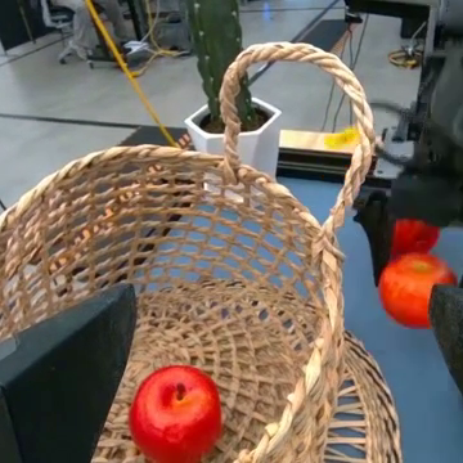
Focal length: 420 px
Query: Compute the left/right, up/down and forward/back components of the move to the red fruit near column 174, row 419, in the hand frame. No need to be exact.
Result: To get to the red fruit near column 174, row 419: 3 inches left, 7 inches down and 6 inches forward.
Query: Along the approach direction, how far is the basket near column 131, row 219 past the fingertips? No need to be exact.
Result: The basket near column 131, row 219: 12 inches.
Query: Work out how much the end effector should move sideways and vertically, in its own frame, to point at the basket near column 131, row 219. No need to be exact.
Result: Aligning the claw with the basket near column 131, row 219 in the gripper's own frame takes 5 inches left and 3 inches down.
